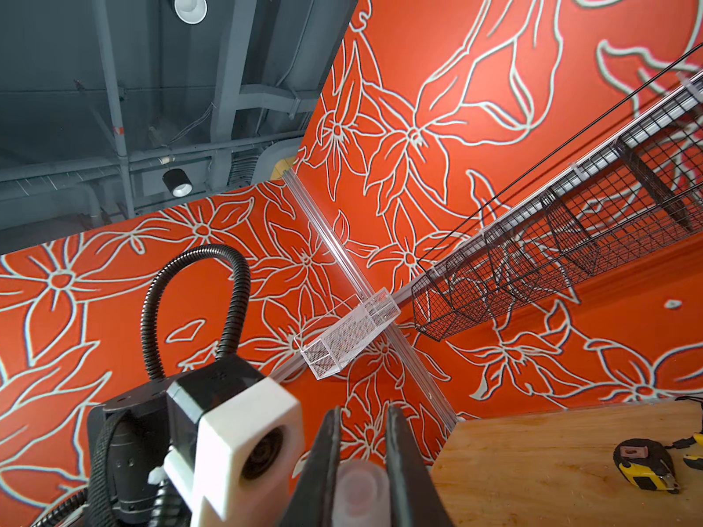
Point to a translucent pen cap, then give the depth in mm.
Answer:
(360, 488), 65 mm

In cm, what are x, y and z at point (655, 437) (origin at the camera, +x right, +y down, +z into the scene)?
(48.2, 25.8, 45.3)

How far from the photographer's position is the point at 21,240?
7.458ft

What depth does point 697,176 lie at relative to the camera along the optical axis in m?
0.390

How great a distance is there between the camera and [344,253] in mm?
993

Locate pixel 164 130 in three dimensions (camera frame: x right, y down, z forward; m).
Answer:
(-1.581, -1.070, 2.553)

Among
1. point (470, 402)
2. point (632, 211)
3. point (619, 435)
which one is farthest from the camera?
point (470, 402)

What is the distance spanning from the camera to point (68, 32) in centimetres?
194.7

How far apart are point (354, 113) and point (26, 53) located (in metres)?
2.544

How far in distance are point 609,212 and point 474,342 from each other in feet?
1.381

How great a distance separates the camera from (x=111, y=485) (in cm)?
15.9

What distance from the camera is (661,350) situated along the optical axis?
497 mm

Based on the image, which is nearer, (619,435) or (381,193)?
(619,435)

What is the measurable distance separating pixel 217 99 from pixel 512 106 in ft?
8.529

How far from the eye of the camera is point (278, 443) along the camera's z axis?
11.7 cm

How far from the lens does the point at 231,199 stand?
3.010ft

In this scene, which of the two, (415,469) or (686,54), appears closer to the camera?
(415,469)

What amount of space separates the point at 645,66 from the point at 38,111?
3336mm
